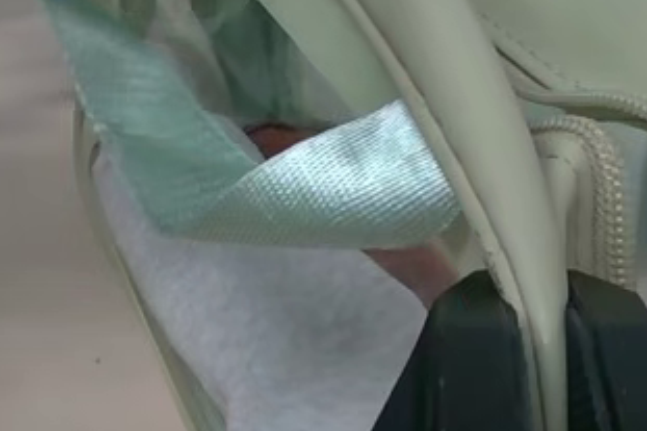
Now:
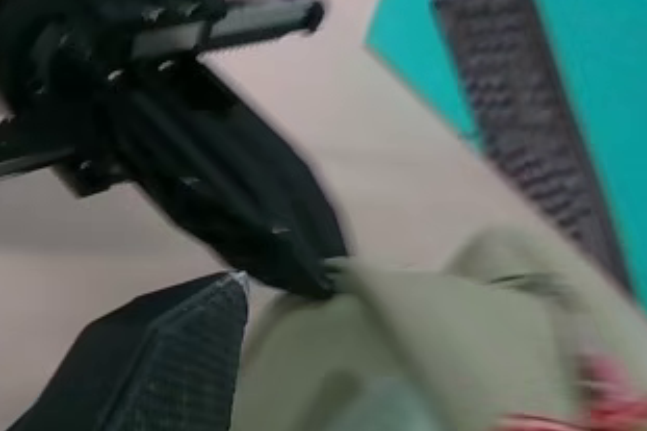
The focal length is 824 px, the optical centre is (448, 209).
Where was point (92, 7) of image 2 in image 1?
out of view
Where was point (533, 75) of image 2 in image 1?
out of view
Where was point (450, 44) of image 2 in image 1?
out of view
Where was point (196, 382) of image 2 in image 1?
on the gripper
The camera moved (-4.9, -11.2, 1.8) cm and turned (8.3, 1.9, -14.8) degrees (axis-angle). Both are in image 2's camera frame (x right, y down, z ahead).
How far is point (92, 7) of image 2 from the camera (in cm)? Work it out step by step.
Match in image 1: out of view, so can't triangulate
Estimated depth ≈ 18.6 cm
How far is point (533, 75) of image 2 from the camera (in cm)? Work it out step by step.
Match in image 1: out of view, so can't triangulate
Estimated depth ≈ 51.3 cm
